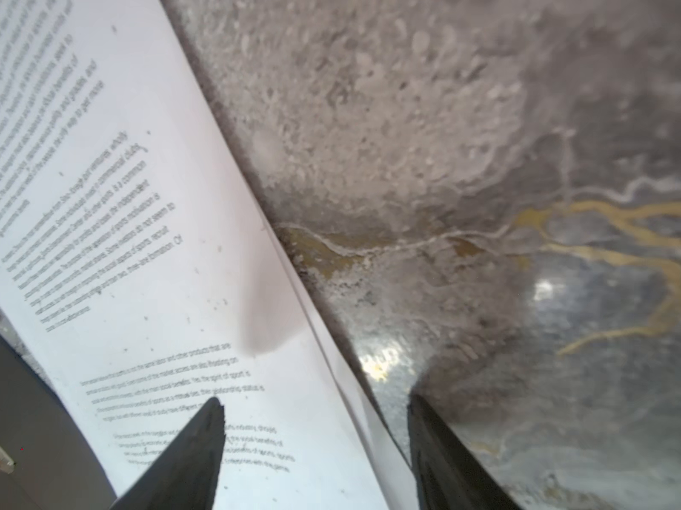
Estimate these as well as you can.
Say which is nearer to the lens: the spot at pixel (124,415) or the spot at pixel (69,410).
The spot at pixel (124,415)

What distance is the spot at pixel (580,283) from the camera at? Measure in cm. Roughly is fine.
7 cm

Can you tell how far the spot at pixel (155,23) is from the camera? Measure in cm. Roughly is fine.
8 cm

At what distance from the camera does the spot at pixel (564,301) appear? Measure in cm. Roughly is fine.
7 cm

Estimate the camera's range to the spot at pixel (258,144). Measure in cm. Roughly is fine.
8 cm

